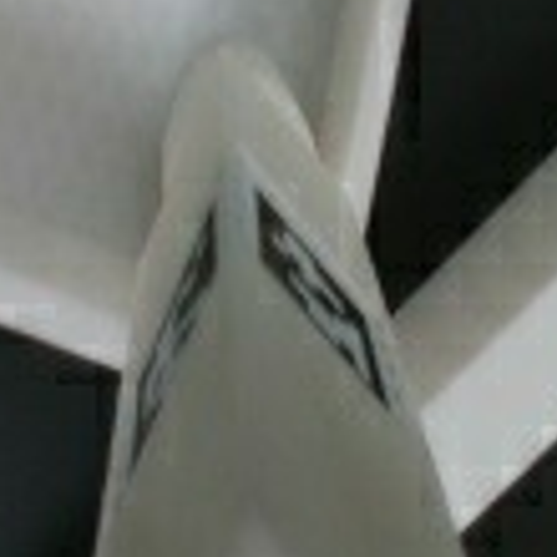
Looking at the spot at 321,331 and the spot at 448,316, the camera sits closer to the spot at 321,331.
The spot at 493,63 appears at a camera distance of 0.199 m.
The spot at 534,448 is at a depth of 0.185 m.
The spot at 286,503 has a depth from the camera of 0.066 m.
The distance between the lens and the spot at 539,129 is 0.204 m.
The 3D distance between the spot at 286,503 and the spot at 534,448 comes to 0.133 m.
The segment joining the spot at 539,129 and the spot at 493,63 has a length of 0.016 m.
